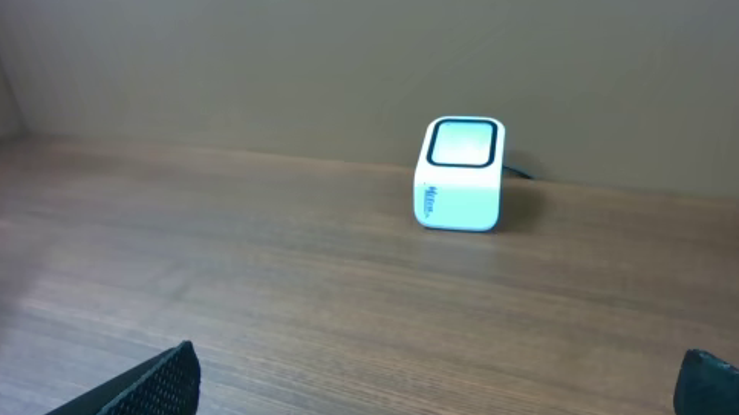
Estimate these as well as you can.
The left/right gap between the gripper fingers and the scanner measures 2.2 cm to the right.
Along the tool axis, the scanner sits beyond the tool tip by 40.2 cm.
